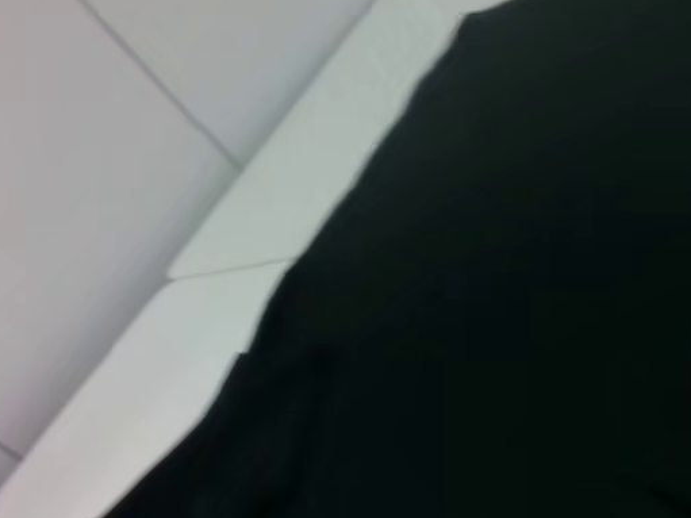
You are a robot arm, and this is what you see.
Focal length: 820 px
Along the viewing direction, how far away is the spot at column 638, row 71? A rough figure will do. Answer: 52 cm
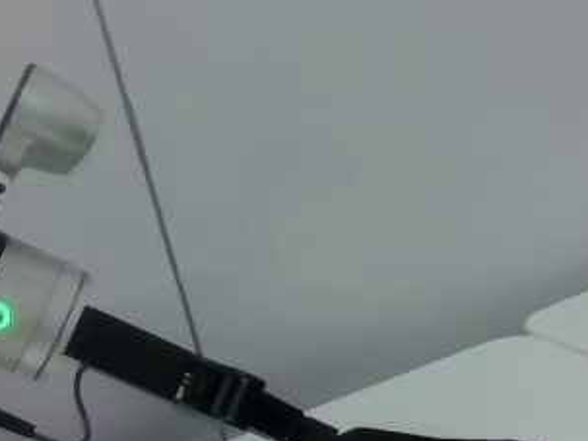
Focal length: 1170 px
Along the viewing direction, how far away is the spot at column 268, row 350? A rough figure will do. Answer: 84 cm
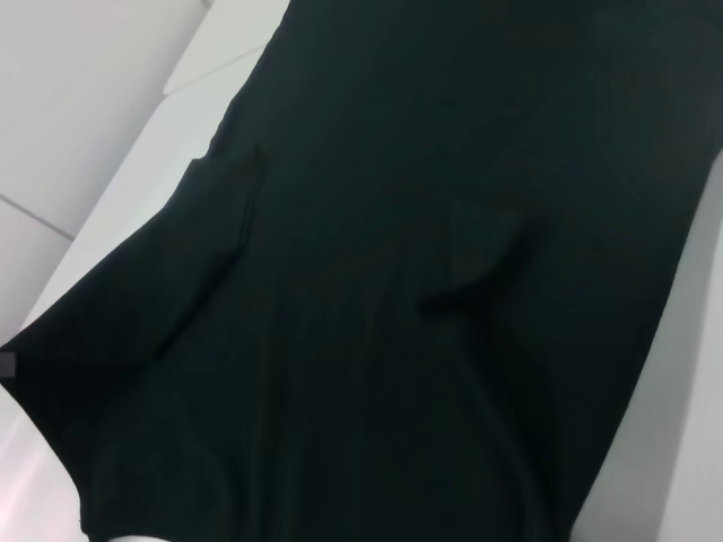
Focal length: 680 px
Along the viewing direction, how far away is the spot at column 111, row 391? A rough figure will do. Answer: 48 cm
